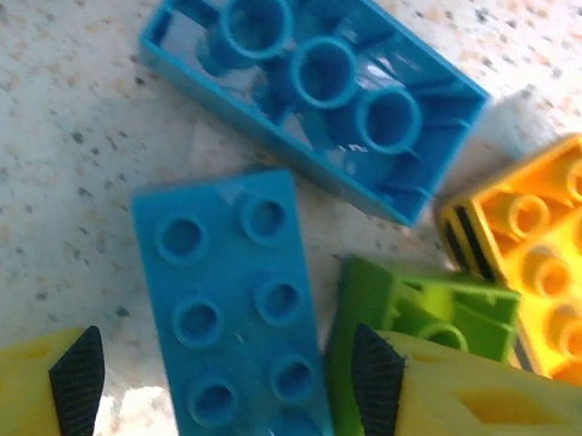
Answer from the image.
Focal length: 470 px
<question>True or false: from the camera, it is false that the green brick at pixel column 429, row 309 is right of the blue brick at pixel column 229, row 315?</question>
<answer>false</answer>
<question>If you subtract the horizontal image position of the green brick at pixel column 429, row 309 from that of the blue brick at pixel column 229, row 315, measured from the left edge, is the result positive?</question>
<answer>no</answer>
